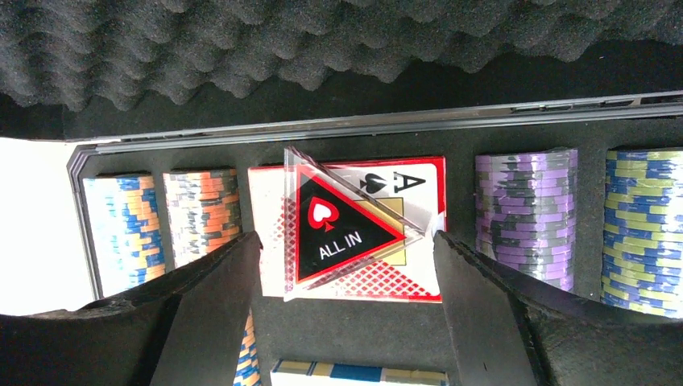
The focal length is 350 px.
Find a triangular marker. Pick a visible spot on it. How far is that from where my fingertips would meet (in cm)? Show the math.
Where the fingertips would meet: at (343, 259), depth: about 14.8 cm
Triangular marker: at (342, 232), depth: about 15.6 cm
Forward = object depth - fingertip depth = 15.6 - 14.8 = 0.8 cm
Right of the fingertips: about 0.0 cm
Down from the fingertips: about -1.1 cm
Straight-line distance = sqrt(forward^2 + right^2 + down^2) = sqrt(0.8^2 + 0.0^2 + (-1.1)^2) = 1.4 cm
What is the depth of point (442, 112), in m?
0.14
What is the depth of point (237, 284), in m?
0.12
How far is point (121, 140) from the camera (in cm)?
18.9
